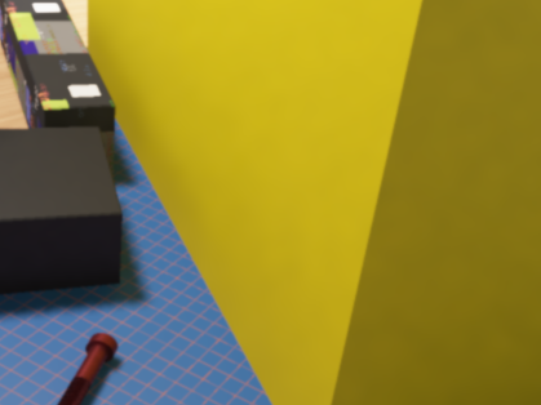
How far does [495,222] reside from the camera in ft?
0.96

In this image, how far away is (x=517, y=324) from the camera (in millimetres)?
335

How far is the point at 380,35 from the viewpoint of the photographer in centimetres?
25.2

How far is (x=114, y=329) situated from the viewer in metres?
0.40

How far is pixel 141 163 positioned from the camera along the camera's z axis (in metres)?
0.52

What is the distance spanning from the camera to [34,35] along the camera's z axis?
0.54 metres

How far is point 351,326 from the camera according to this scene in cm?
29.4

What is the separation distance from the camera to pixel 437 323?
313 mm
